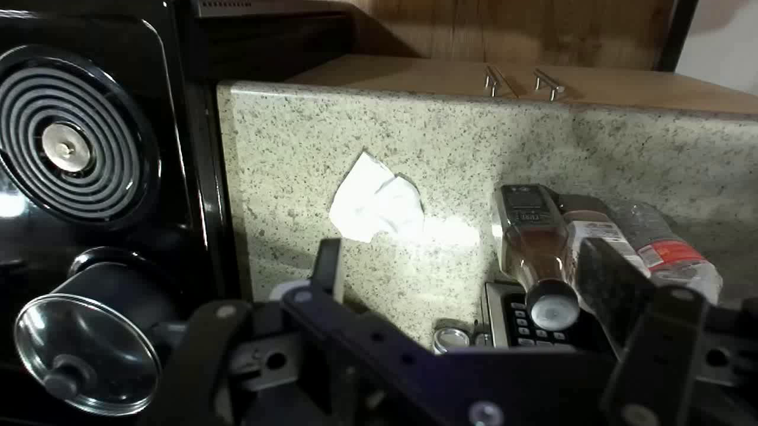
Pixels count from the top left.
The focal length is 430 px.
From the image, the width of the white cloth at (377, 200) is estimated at 12 cm.
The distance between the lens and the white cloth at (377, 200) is 56 cm.
